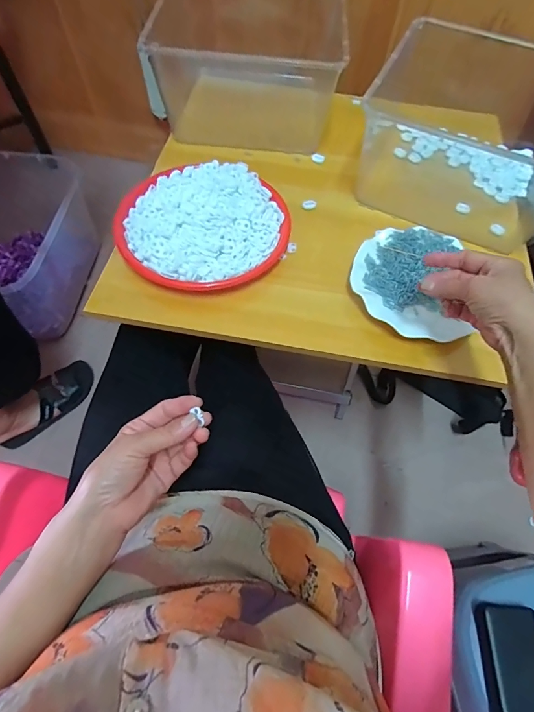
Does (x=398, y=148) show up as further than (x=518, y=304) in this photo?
Yes

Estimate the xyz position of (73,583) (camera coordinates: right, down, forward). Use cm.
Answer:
(-15.2, 17.9, 29.4)

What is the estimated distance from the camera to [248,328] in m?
0.483

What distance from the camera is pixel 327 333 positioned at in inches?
18.68

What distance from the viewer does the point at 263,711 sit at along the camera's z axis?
0.651 feet

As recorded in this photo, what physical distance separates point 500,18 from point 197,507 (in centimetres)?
114.9

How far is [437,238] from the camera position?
527 mm

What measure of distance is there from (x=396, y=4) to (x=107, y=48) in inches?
30.65

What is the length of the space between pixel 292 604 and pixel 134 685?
0.418ft

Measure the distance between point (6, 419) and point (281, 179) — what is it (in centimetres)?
74.2

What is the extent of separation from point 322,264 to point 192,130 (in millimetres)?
328

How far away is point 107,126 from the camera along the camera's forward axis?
49.98 inches

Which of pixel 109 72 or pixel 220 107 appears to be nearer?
pixel 220 107

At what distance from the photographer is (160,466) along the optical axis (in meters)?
0.350

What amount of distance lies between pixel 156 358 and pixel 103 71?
1.023 m

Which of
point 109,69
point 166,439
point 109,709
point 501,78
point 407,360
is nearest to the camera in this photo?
point 109,709

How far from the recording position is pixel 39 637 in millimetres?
281

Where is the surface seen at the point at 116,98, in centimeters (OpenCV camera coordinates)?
(-48.4, -83.1, 120.8)

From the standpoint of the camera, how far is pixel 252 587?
0.305 metres

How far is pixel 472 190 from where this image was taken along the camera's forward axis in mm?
608

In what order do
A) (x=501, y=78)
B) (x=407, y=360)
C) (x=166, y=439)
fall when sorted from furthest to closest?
(x=501, y=78), (x=407, y=360), (x=166, y=439)

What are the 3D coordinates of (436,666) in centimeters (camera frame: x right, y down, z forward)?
(14.6, 26.9, 32.4)

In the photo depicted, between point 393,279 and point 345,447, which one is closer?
point 393,279
